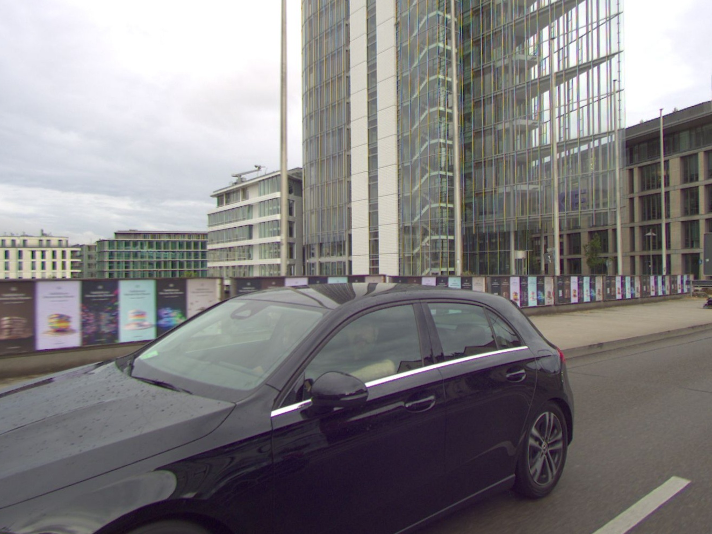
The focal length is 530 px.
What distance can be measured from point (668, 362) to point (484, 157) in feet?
193

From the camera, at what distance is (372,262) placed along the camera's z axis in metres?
72.6

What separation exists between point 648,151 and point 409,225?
107 ft

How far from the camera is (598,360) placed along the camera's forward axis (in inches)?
348

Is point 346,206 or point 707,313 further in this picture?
point 346,206

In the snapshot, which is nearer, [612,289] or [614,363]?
[614,363]

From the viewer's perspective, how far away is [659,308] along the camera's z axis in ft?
60.6

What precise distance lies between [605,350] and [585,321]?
3.97 m

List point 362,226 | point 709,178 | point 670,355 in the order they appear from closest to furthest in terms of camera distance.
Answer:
point 670,355 < point 709,178 < point 362,226

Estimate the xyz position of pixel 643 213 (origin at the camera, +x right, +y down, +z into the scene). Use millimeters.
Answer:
(36570, -6533, 68819)

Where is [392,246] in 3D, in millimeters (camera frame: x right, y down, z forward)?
(4766, -2456, 68171)

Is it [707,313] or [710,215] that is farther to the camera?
[710,215]

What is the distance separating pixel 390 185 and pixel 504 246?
16021mm

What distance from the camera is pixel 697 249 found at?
61736 millimetres

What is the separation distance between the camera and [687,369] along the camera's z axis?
26.7ft

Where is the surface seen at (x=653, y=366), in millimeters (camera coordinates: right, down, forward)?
(4623, 1481, 8412)

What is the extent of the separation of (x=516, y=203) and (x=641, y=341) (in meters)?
53.1

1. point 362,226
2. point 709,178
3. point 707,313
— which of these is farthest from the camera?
point 362,226

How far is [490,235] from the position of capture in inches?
2572

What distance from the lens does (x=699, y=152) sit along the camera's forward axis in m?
62.0

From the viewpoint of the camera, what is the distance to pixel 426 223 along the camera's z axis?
219ft

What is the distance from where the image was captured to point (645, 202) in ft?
226

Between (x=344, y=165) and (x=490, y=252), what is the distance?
24181 mm
